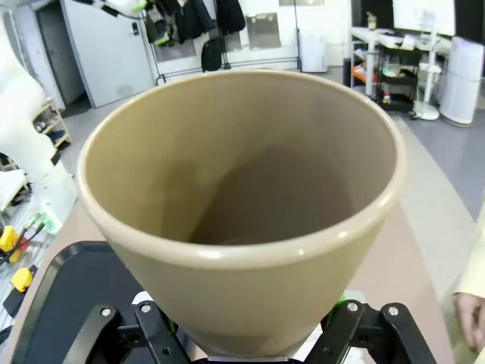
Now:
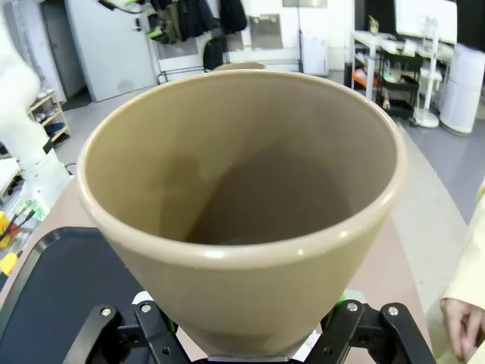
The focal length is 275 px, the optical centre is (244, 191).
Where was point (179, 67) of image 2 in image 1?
[178, 69]
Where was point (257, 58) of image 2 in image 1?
[255, 57]
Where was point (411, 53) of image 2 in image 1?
[409, 47]
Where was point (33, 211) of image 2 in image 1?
[43, 224]
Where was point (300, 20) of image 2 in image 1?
[297, 18]
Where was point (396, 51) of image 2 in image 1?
[395, 45]
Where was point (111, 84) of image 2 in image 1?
[109, 89]
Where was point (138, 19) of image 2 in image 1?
[135, 23]
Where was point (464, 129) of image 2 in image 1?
[465, 120]
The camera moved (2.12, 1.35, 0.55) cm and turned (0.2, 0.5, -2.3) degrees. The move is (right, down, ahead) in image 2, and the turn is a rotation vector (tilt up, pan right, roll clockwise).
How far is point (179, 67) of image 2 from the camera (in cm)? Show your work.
In image 1: (178, 69)
Lens distortion: too large to triangulate
Depth by eye: about 360.0 cm
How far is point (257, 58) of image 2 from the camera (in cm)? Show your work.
In image 1: (255, 57)
Lens distortion: too large to triangulate
Depth by eye: about 346.7 cm
